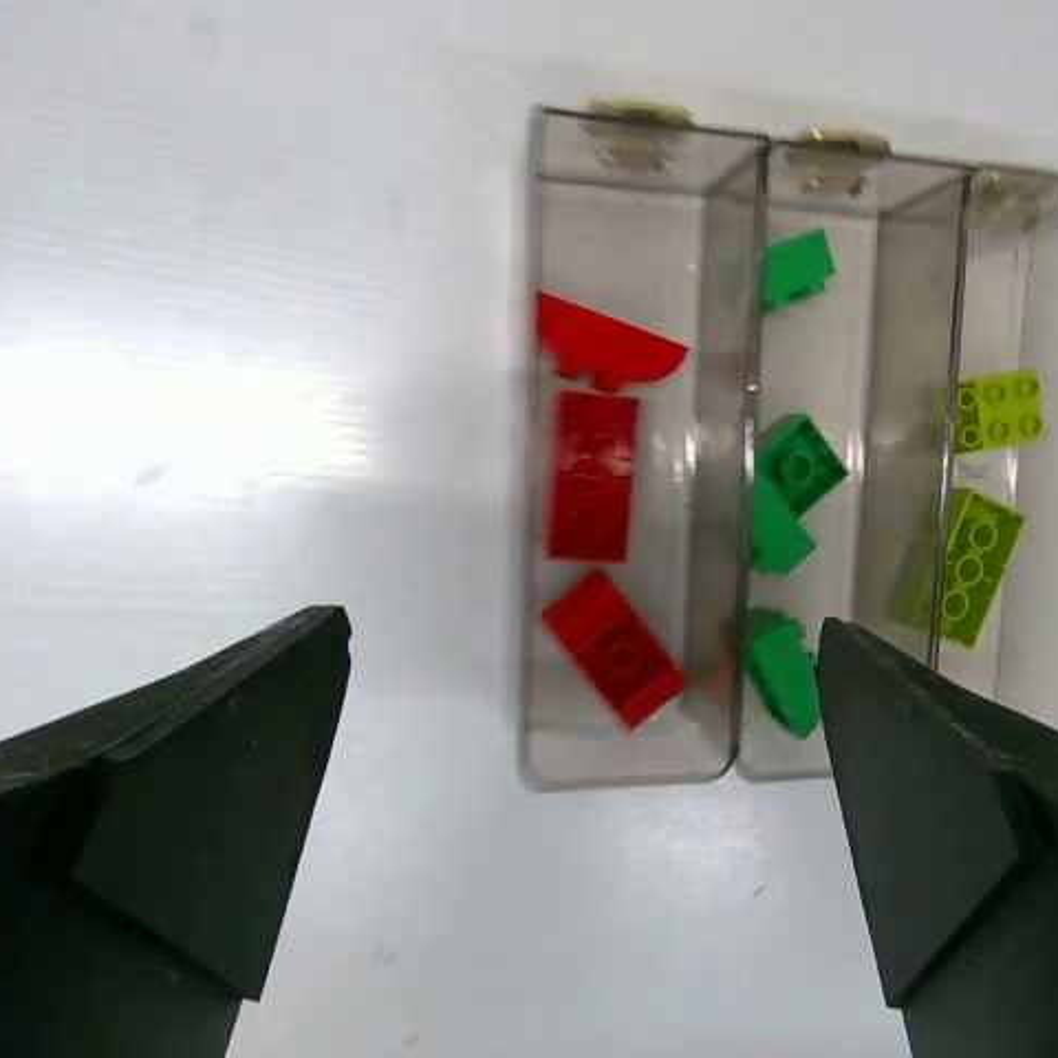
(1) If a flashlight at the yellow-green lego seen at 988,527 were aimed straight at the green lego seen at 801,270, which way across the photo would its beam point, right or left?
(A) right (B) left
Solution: B
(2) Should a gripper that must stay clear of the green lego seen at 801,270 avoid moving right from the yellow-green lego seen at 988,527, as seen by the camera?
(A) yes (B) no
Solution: B
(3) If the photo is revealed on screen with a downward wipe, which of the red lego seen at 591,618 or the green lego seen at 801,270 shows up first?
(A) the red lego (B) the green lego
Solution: B
